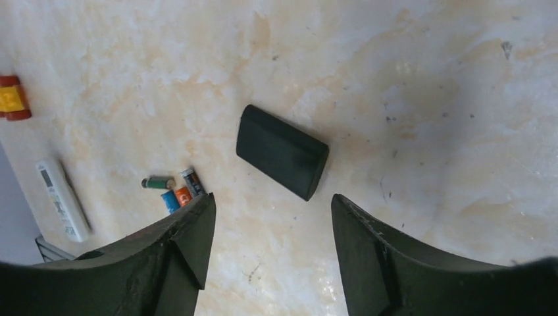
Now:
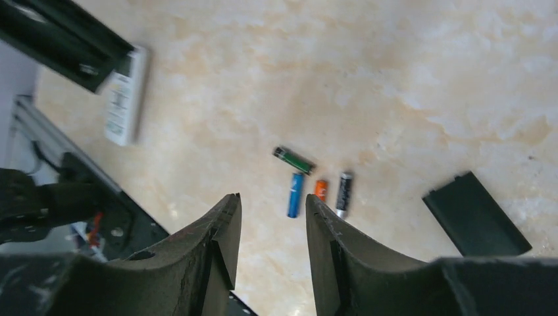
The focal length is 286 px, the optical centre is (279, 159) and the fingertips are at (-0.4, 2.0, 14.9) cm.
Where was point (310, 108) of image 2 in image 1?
[142, 132]
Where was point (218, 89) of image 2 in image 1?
[99, 157]
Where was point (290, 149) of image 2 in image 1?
[153, 175]
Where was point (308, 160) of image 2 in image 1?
[166, 176]
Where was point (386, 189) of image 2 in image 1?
[218, 165]
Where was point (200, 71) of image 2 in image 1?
[84, 150]
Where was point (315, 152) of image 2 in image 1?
[166, 166]
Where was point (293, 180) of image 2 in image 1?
[165, 200]
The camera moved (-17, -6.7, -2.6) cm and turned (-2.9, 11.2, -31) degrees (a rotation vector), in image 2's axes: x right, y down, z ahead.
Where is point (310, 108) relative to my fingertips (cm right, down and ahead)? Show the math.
Same point in image 1: (142, 132)
Lens distortion: small
Corrected for the turn = (142, 132) rotated by (2.9, -11.2, 31) degrees = (110, 22)
Parallax in x = 110 - 310 = -200 px
Pixels from centre = 110 - 279 = -169 px
Depth = (focal length * move right - pixels from centre * move ahead) / parallax = (286 * (-17) - (-169) * (-2.6)) / (-200) = (-4862 - 439.4) / (-200) = -5301.4 / (-200) = 26.5 cm
Right of the camera = (x - centre x) * depth / focal length = (310 - 279) * 26.5 / 286 = 2.9 cm
Down from the camera = (y - centre y) * depth / focal length = (108 - 159) * 26.5 / 286 = -4.7 cm
From the fingertips = (right, down, depth) - fingertips = (2.9, -4.7, 26.5) - (-0.4, 2.0, 14.9) = (3.3, -6.7, 11.6) cm
Between the fingers? no
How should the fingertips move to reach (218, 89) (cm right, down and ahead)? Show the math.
Same point in image 1: (99, 157)
Lens distortion: small
Corrected for the turn = (99, 157) rotated by (2.9, -11.2, 31) degrees = (46, 17)
Parallax in x = 46 - 218 = -172 px
Pixels from centre = 46 - 279 = -233 px
Depth = (focal length * move right - pixels from centre * move ahead) / parallax = (286 * (-17) - (-233) * (-2.6)) / (-172) = (-4862 - 605.8) / (-172) = -5467.8 / (-172) = 31.8 cm
Right of the camera = (x - centre x) * depth / focal length = (218 - 279) * 31.8 / 286 = -6.8 cm
Down from the camera = (y - centre y) * depth / focal length = (89 - 159) * 31.8 / 286 = -7.8 cm
From the fingertips = (right, down, depth) - fingertips = (-6.8, -7.8, 31.8) - (-0.4, 2.0, 14.9) = (-6.4, -9.8, 16.9) cm
Between the fingers? no
